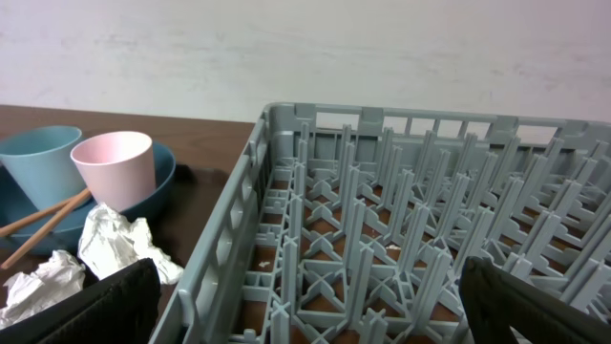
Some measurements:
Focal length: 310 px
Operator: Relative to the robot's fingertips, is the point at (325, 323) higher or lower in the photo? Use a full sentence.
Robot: The point at (325, 323) is lower in the photo.
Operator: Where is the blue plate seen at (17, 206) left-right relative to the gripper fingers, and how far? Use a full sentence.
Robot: Centering the tool tip on the blue plate calls for a sideways translation of 0.329 m left.
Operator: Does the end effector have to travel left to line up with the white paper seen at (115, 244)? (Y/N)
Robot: Y
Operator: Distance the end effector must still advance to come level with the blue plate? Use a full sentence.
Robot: Only counting the approach direction, the blue plate is forward of the fingertip plane by 0.229 m.
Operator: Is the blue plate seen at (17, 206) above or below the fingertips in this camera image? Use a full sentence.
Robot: In the camera image, the blue plate seen at (17, 206) is above the fingertips.
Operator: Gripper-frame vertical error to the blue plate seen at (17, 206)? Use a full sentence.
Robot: The up/down move of the end effector in its own frame that lines it up with the blue plate seen at (17, 206) is 0.113 m down.
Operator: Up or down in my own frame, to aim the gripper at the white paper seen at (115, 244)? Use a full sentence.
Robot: In the gripper frame, the vertical direction toward the white paper seen at (115, 244) is down.
